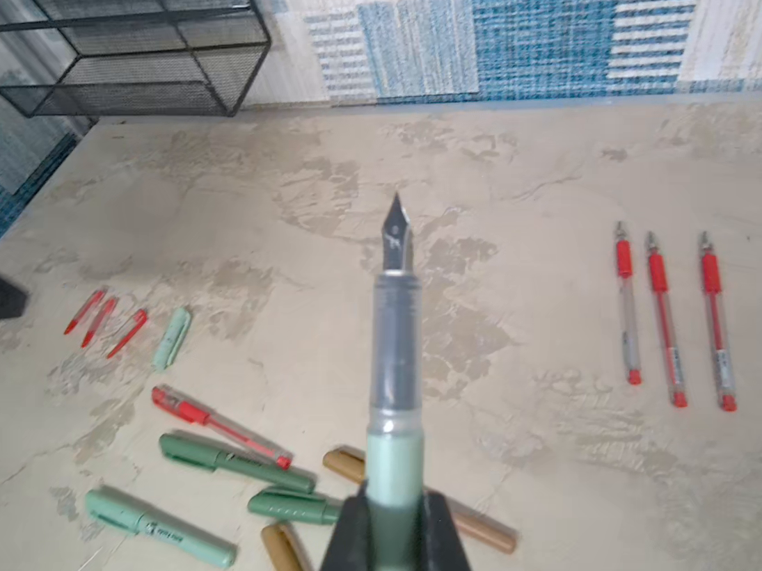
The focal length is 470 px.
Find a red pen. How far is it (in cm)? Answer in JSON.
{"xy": [653, 245], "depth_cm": 38.6}
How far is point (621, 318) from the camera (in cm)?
35.9
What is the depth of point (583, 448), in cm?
31.5
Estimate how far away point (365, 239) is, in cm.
46.4
